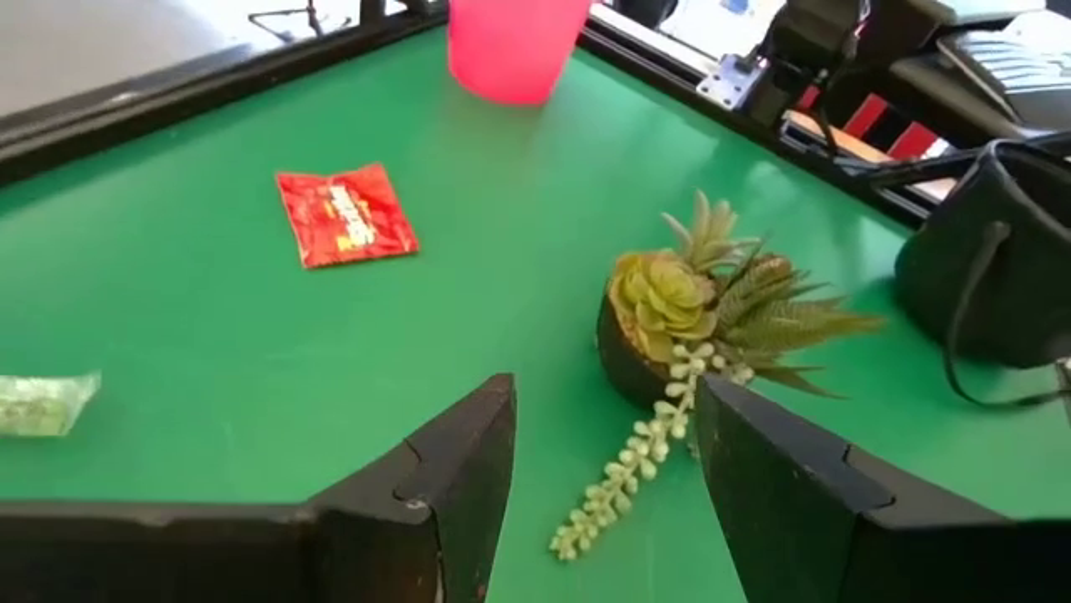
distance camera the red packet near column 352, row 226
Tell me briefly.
Around 36.0 centimetres.
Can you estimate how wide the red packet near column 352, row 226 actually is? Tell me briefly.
Around 7.3 centimetres across.
